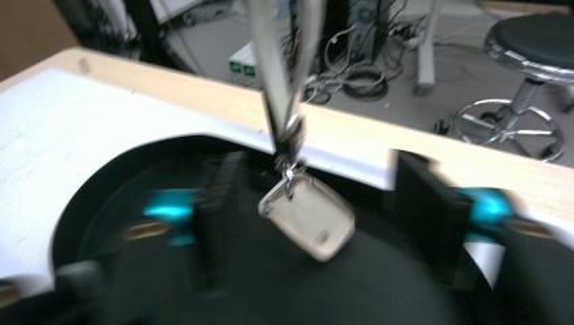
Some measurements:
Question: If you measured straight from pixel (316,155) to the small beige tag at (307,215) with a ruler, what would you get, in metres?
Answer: Just about 0.072 metres.

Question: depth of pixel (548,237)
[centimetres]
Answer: 6.3 centimetres from the camera.

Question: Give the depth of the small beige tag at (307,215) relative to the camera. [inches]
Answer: I'd estimate 8.4 inches.

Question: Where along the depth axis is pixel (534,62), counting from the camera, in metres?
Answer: About 0.713 metres from the camera.

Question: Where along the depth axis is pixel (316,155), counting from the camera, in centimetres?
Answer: Depth: 26.8 centimetres.

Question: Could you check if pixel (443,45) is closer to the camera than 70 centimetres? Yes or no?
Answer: No.

